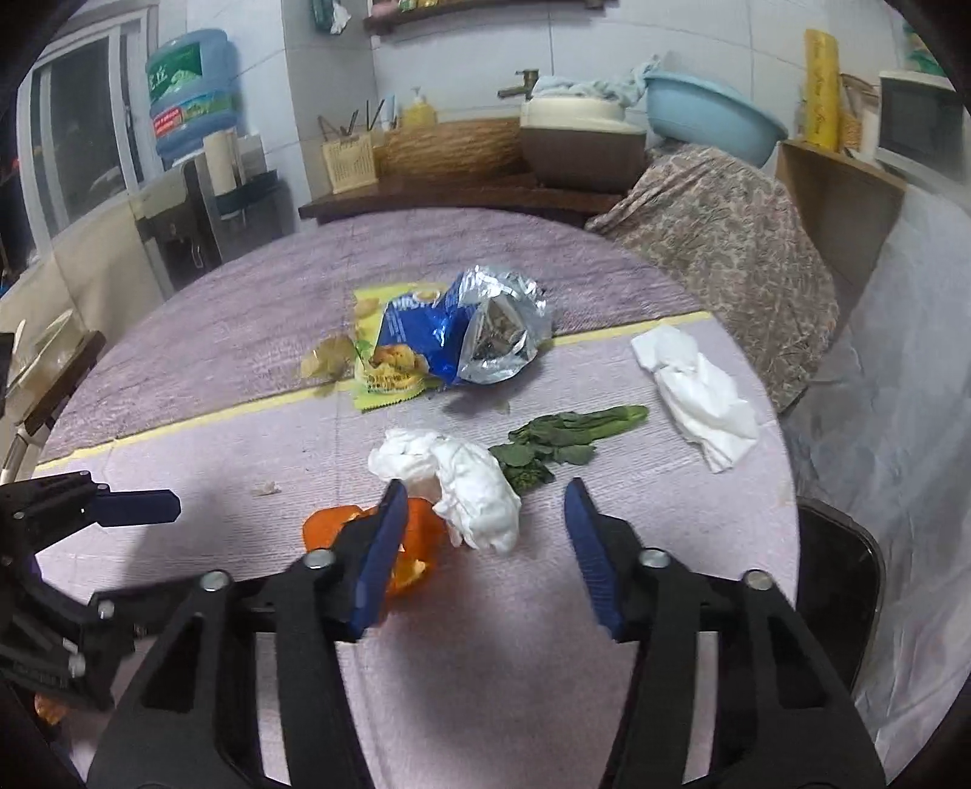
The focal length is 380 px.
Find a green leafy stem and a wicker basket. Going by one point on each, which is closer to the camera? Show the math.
Green leafy stem: pixel (565, 437), depth ~ 18.6 cm
Wicker basket: pixel (448, 146), depth ~ 65.3 cm
Compare the depths: 18.6 < 65.3
Closer to the camera: green leafy stem
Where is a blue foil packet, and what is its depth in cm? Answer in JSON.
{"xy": [466, 328], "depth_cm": 20.0}
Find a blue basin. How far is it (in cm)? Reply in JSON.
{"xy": [710, 116], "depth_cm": 46.8}
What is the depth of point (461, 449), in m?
0.13
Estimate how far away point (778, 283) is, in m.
0.55
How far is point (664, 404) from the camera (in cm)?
20.8
